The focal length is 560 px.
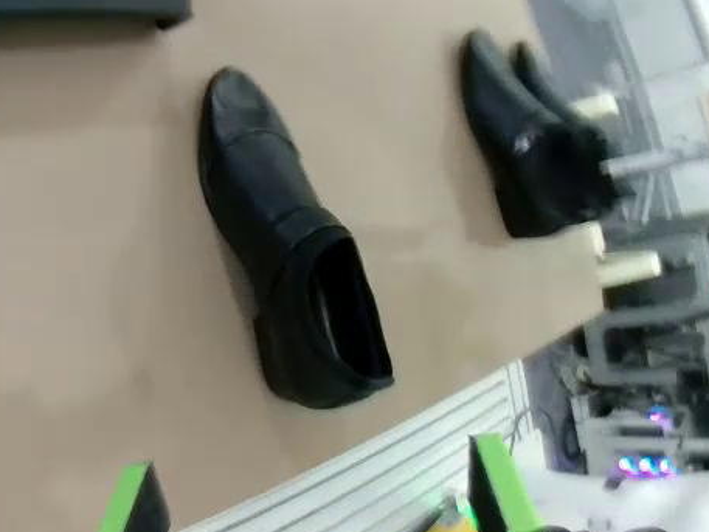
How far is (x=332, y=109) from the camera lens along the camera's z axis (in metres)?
0.524

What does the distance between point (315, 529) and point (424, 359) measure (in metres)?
0.244

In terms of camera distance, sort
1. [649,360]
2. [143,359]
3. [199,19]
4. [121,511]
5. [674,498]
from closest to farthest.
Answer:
[121,511], [143,359], [199,19], [674,498], [649,360]

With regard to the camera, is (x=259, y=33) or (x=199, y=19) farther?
(x=259, y=33)

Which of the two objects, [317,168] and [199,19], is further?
[317,168]

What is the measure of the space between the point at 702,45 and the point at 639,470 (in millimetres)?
2536

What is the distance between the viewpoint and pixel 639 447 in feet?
7.731

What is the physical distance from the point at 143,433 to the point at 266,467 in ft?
0.351

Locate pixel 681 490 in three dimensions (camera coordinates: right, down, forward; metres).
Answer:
(0.432, 0.280, 0.605)

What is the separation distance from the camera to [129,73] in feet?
1.288

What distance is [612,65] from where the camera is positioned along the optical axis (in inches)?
140.63

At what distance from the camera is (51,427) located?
32.1 cm

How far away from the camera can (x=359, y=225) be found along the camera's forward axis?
524 mm

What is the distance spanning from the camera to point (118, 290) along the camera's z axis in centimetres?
36.7

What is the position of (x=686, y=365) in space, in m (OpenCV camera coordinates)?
(1.529, 0.424, 2.250)

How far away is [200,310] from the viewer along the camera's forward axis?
407 mm

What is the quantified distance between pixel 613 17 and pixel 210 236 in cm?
395.9

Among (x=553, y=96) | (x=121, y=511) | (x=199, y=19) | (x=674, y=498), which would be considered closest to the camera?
(x=121, y=511)

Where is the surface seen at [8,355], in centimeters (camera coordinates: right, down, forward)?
(-22.0, 5.5, 31.0)

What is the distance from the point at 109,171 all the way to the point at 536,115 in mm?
480

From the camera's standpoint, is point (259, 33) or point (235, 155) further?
point (259, 33)

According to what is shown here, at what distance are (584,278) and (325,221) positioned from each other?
0.575m

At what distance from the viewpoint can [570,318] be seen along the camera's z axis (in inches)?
30.50
